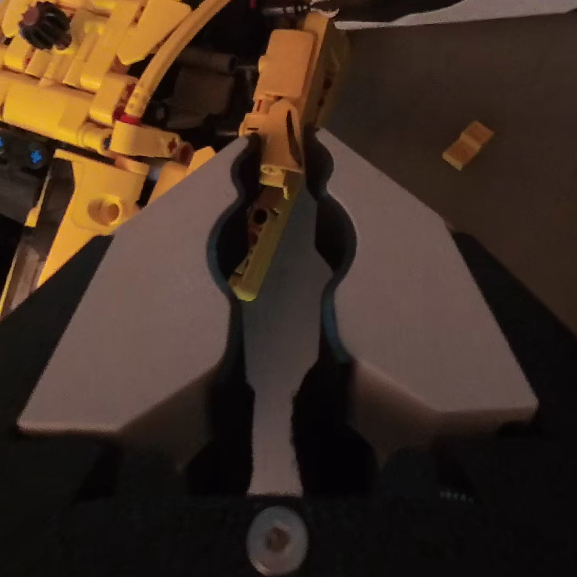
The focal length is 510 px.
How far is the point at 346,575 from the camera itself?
0.054 meters

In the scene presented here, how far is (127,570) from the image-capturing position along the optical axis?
5.4 cm

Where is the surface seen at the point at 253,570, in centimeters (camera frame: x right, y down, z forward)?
(-0.3, 2.5, 5.4)

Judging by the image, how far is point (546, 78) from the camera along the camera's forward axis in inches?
6.35

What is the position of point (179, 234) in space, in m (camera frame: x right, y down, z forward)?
(-0.020, -0.012, 0.095)

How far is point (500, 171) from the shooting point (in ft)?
0.535

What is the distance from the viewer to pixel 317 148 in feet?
0.398

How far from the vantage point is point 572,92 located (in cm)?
15.8

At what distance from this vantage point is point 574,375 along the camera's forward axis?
0.074 m

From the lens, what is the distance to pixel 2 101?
0.142 m

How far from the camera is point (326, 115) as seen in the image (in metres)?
0.179

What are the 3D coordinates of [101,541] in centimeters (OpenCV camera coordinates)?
(-1.8, 2.3, 5.6)
